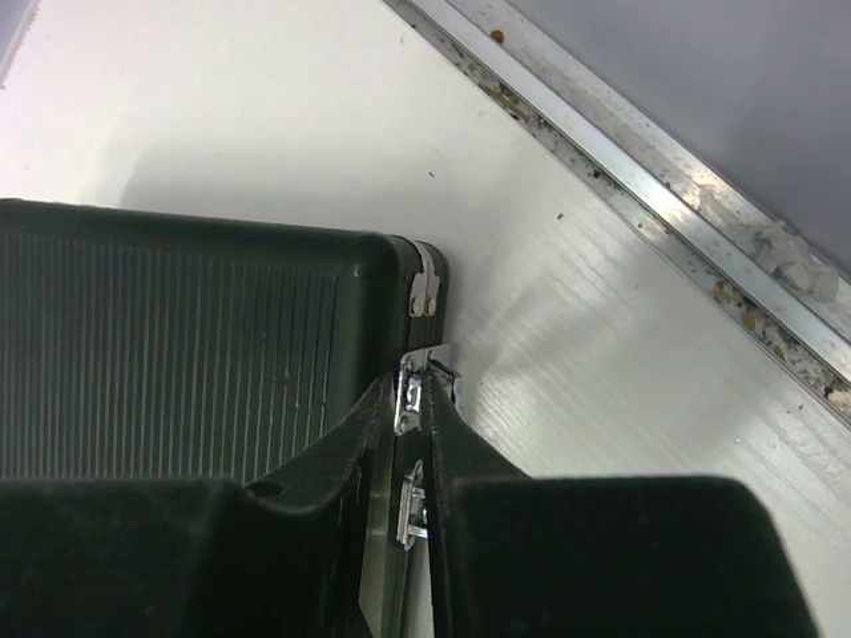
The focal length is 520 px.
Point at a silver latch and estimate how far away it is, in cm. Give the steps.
Position in the image: (427, 282)
Opposite edges: (423, 316), (426, 249)
Size in the image = √((426 - 423)² + (316 - 249)²) = 67 px
Physical size ≈ 2.3 cm
Distance from the camera = focal length · physical size / size in the image = 520 · 2.3 / 67 = 17.9 cm
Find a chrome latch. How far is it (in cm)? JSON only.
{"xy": [412, 524], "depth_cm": 18.9}
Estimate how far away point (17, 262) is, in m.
0.21
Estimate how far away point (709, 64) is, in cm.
20.9
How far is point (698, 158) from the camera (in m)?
0.21
